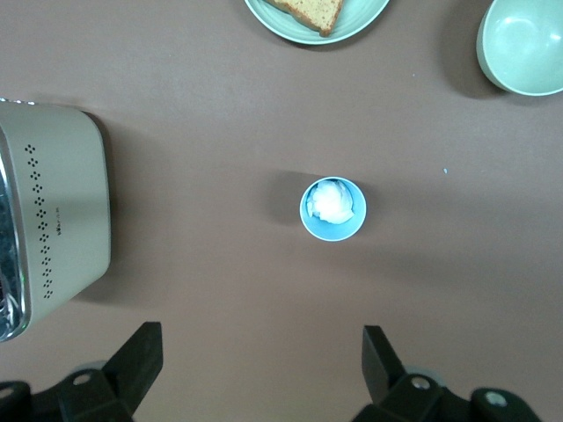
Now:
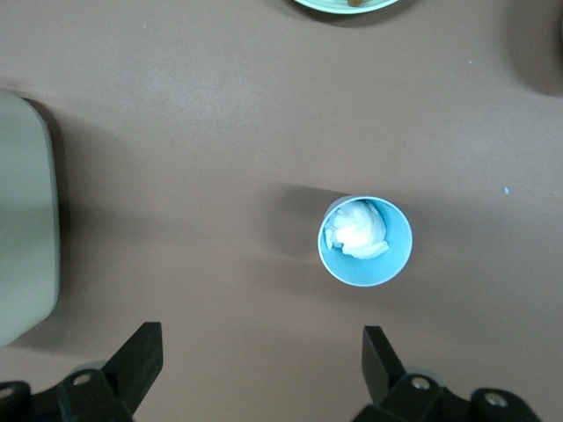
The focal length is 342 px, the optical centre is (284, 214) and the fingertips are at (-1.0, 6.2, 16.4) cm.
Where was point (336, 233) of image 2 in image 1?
[315, 205]
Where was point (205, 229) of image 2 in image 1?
[219, 205]
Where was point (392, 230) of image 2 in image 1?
[356, 202]
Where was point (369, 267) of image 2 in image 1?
[339, 228]
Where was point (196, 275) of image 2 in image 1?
[213, 241]
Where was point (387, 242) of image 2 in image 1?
[352, 210]
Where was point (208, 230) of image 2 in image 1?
[221, 207]
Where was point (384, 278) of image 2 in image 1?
[348, 234]
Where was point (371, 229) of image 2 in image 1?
[340, 201]
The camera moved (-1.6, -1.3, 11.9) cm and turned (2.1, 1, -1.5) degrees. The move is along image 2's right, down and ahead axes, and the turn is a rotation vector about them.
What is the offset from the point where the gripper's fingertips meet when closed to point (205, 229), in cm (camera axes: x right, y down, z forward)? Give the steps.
Match in image 1: (219, 205)
Lens distortion: small, but the parallax is too slight for a reliable depth
Estimated depth ≈ 36.9 cm
Right of the camera = (x − centre x) × depth / focal length = (205 − 284) × 36.9 / 342 = -8.5 cm
Down from the camera = (y − centre y) × depth / focal length = (229 − 214) × 36.9 / 342 = 1.6 cm
From the fingertips = (right, down, depth) − fingertips = (-8.5, 1.6, 36.9) − (-1.0, 6.2, 16.4) = (-7.5, -4.6, 20.5) cm
Between the fingers? no
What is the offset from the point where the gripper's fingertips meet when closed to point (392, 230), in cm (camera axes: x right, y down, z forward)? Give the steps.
Match in image 1: (356, 202)
Lens distortion: small
With the camera's turn undone = (356, 202) rotated by (-2.1, -1, 1.5) degrees = (350, 216)
Parallax in x = 350 − 392 = -42 px
Pixels from centre = 350 − 284 = 66 px
Depth = (focal length × move right − pixels from centre × move ahead) / parallax = (342 × (-1.6) − 66 × 11.9) / (-42) = (-547.2 − 785.4) / (-42) = -1332.6 / (-42) = 31.7 cm
Right of the camera = (x − centre x) × depth / focal length = (392 − 284) × 31.7 / 342 = 10.0 cm
Down from the camera = (y − centre y) × depth / focal length = (230 − 214) × 31.7 / 342 = 1.5 cm
From the fingertips = (right, down, depth) − fingertips = (10.0, 1.5, 31.7) − (-1.0, 6.2, 16.4) = (11.0, -4.7, 15.3) cm
Between the fingers? no
